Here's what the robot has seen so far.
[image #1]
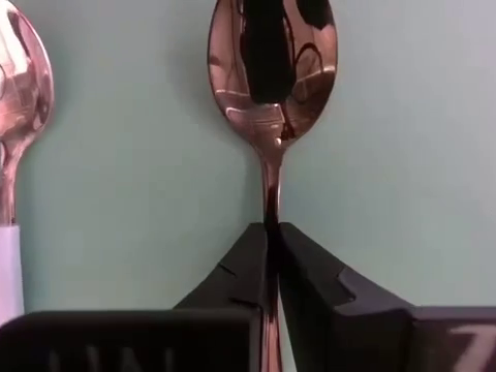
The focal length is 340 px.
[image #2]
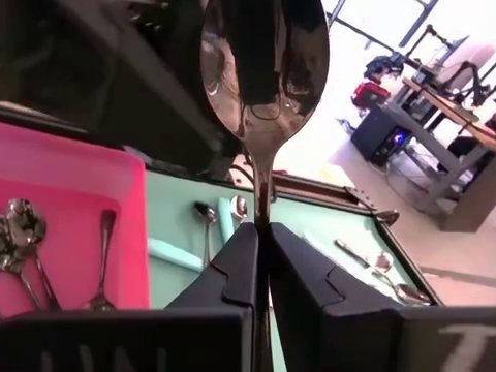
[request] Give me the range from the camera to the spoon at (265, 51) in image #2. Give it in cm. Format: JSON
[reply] {"value_cm": 10.0}
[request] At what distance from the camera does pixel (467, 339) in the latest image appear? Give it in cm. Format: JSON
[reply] {"value_cm": 3.6}
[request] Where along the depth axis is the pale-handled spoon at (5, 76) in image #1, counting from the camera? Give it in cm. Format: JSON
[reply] {"value_cm": 9.9}
